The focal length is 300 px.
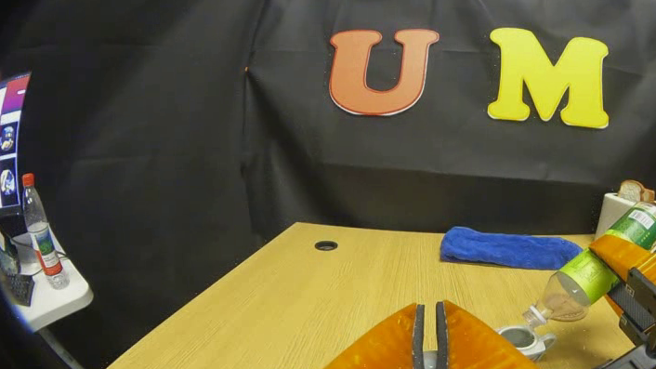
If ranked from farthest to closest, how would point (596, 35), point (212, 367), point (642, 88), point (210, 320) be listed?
point (596, 35)
point (642, 88)
point (210, 320)
point (212, 367)

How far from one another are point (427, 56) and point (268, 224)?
73.6cm

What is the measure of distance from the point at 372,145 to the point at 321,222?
299 millimetres

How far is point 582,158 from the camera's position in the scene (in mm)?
545

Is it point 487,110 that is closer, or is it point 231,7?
point 487,110

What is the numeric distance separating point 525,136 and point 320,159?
55.9cm

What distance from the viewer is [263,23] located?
0.870 metres

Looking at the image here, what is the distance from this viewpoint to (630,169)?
47.7 cm

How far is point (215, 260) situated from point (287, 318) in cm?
54.0

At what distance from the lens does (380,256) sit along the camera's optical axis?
0.615 metres

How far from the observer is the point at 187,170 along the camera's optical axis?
775 mm

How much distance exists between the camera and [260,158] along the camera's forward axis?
35.94 inches

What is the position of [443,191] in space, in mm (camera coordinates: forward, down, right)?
(711, 22, 292)

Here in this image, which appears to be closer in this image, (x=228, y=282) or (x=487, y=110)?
(x=228, y=282)

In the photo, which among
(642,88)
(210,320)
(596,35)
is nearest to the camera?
(210,320)

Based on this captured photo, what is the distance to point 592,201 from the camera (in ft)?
1.797

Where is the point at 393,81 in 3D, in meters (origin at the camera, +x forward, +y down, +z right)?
(0.754, -0.321, 0.164)

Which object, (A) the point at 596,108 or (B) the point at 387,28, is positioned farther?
(B) the point at 387,28

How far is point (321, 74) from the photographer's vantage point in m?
0.829

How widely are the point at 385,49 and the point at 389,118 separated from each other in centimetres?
24.0

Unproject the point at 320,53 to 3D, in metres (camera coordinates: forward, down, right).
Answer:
(0.829, -0.443, -0.051)

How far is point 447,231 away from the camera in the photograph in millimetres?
660

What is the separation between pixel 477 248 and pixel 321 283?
1.087 feet
